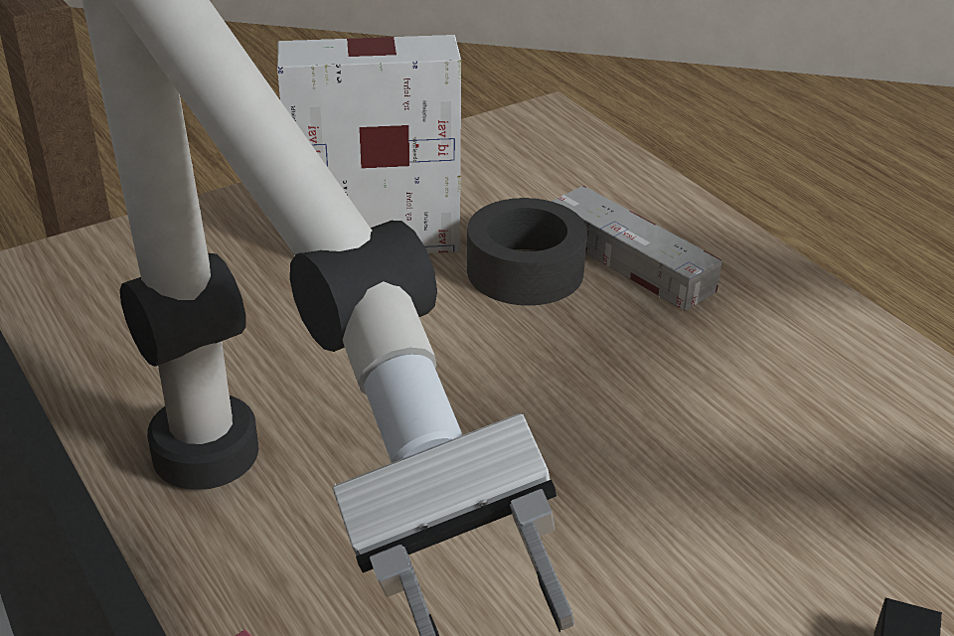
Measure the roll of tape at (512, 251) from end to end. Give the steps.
Physical size ≈ 10.9 cm
Edges: (467, 251), (584, 251)
Apparent size = 584 - 467 = 117 px
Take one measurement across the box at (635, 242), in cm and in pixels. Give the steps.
Physical size ≈ 5.7 cm
Edges: (619, 272), (647, 221)
Apparent size = √((647 - 619)² + (272 - 221)²) = 58 px
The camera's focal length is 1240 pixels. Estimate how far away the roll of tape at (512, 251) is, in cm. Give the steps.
Depth = focal length · physical size / apparent size = 1240 · 10.9 / 117 = 115.5 cm
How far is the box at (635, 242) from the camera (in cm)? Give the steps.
Depth = focal length · physical size / apparent size = 1240 · 5.7 / 58 = 121.9 cm
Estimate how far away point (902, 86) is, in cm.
330.6
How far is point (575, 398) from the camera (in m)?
1.046
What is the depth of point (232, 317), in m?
0.887
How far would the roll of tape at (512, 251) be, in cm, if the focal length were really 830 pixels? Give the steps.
Depth = focal length · physical size / apparent size = 830 · 10.9 / 117 = 77.3 cm
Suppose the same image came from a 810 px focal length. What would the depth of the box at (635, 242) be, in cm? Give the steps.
Depth = focal length · physical size / apparent size = 810 · 5.7 / 58 = 79.6 cm
